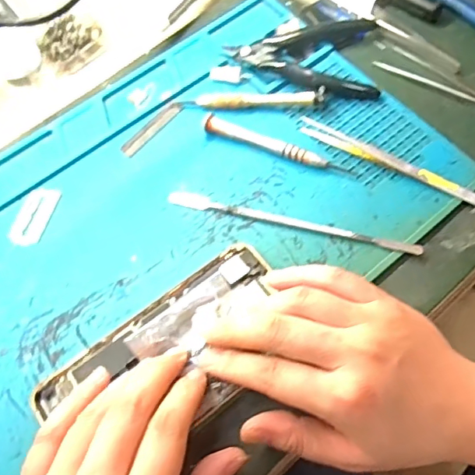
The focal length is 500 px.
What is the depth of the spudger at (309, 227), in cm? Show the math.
Opposite edges: (169, 197), (423, 250)
Actual size across the view ≈ 17.3 cm
Apparent size = √((423 - 169)² + (250 - 197)²) = 259 px
Depth = focal length · actual size / apparent size = 500 · 17.3 / 259 = 33.4 cm
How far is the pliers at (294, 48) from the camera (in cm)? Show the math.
Opposite edges: (230, 50), (380, 95)
Actual size across the view ≈ 11.9 cm
Apparent size = √((380 - 230)² + (95 - 50)²) = 157 px
Depth = focal length · actual size / apparent size = 500 · 11.9 / 157 = 37.9 cm
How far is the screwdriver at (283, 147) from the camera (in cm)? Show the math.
Opposite edges: (204, 119), (349, 171)
Actual size across the view ≈ 11.0 cm
Apparent size = √((349 - 204)² + (171 - 119)²) = 154 px
Depth = focal length · actual size / apparent size = 500 · 11.0 / 154 = 35.7 cm
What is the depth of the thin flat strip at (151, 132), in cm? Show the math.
Opposite edges: (124, 155), (180, 102)
Actual size across the view ≈ 5.8 cm
Apparent size = √((180 - 124)² + (155 - 102)²) = 77 px
Depth = focal length · actual size / apparent size = 500 · 5.8 / 77 = 37.7 cm
